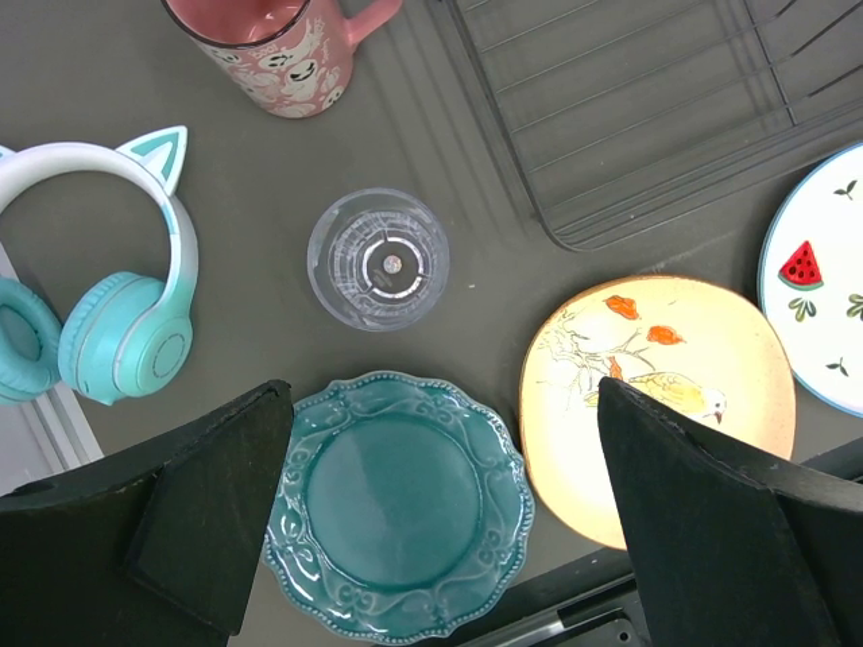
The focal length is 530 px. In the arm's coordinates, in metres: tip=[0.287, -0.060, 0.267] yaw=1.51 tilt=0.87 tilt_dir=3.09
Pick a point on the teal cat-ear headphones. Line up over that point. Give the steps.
Teal cat-ear headphones: pixel (124, 340)
Spot straight below the gripper: (452, 350)
Gap right in the picture ≈ -0.206 m
Gap up in the picture ≈ 0.012 m
Picture right, in the arm's axes = (cos(yaw), sin(yaw)) = (cos(1.51), sin(1.51)) = (0.061, 0.998)
Picture up, in the arm's axes = (-sin(yaw), cos(yaw)) = (-0.998, 0.061)
Move = gap right · picture right + gap up · picture up = -0.206 · (0.061, 0.998) + 0.012 · (-0.998, 0.061) = (-0.025, -0.205) m
Target = tip + move = (0.287, -0.060) + (-0.025, -0.205) = (0.262, -0.265) m
Length of the move = √((-0.025)² + (-0.205)²) = 0.207 m
Lined up to begin with (within 0.02 m)? 0.207 ≥ 0.02, so no
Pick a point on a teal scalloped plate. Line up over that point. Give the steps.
Teal scalloped plate: pixel (402, 512)
Spot straight below the gripper: (452, 350)
Gap right in the picture ≈ -0.039 m
Gap up in the picture ≈ -0.123 m
Picture right, in the arm's axes = (cos(yaw), sin(yaw)) = (cos(1.51), sin(1.51)) = (0.061, 0.998)
Picture up, in the arm's axes = (-sin(yaw), cos(yaw)) = (-0.998, 0.061)
Move = gap right · picture right + gap up · picture up = -0.039 · (0.061, 0.998) + (-0.123) · (-0.998, 0.061) = (0.120, -0.046) m
Target = tip + move = (0.287, -0.060) + (0.120, -0.046) = (0.407, -0.106) m
Length of the move = √(0.120² + (-0.046)²) = 0.129 m
Lined up to begin with (within 0.02 m)? 0.129 ≥ 0.02, so no
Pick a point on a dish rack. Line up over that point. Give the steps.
Dish rack: pixel (627, 113)
Spot straight below the gripper: (452, 350)
Gap right in the picture ≈ 0.132 m
Gap up in the picture ≈ 0.174 m
Picture right, in the arm's axes = (cos(yaw), sin(yaw)) = (cos(1.51), sin(1.51)) = (0.061, 0.998)
Picture up, in the arm's axes = (-sin(yaw), cos(yaw)) = (-0.998, 0.061)
Move = gap right · picture right + gap up · picture up = 0.132 · (0.061, 0.998) + 0.174 · (-0.998, 0.061) = (-0.166, 0.142) m
Target = tip + move = (0.287, -0.060) + (-0.166, 0.142) = (0.121, 0.082) m
Length of the move = √((-0.166)² + 0.142²) = 0.218 m
Lined up to begin with (within 0.02 m)? 0.218 ≥ 0.02, so no
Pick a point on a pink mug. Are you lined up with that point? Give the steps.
Pink mug: pixel (286, 50)
Spot straight below the gripper: (452, 350)
Gap right in the picture ≈ -0.089 m
Gap up in the picture ≈ 0.172 m
Picture right, in the arm's axes = (cos(yaw), sin(yaw)) = (cos(1.51), sin(1.51)) = (0.061, 0.998)
Picture up, in the arm's axes = (-sin(yaw), cos(yaw)) = (-0.998, 0.061)
Move = gap right · picture right + gap up · picture up = -0.089 · (0.061, 0.998) + 0.172 · (-0.998, 0.061) = (-0.177, -0.078) m
Target = tip + move = (0.287, -0.060) + (-0.177, -0.078) = (0.110, -0.138) m
Length of the move = √((-0.177)² + (-0.078)²) = 0.193 m
Lined up (within 0.02 m)? 0.193 ≥ 0.02, so no
